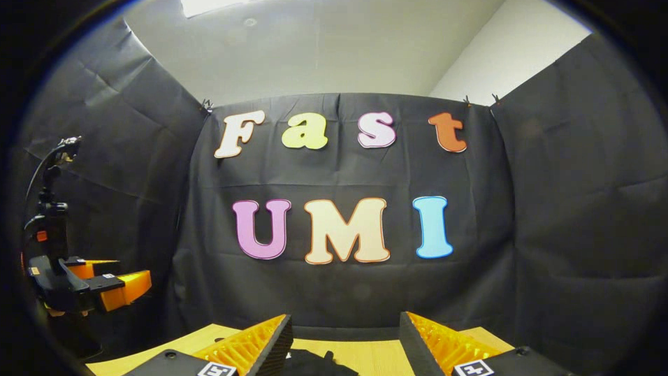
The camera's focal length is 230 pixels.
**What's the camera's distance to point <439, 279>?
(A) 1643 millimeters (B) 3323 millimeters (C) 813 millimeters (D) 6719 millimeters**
(C) 813 millimeters

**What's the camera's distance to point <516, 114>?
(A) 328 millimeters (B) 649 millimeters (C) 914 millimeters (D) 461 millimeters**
(C) 914 millimeters

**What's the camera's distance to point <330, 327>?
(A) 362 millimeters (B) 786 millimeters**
(B) 786 millimeters

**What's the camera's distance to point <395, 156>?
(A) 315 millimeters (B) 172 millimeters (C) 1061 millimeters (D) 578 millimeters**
(C) 1061 millimeters

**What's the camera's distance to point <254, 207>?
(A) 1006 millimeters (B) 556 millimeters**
(A) 1006 millimeters

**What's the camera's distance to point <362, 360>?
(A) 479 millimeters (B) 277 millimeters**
(A) 479 millimeters

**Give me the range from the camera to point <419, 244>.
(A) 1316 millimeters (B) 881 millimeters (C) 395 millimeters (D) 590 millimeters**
(B) 881 millimeters

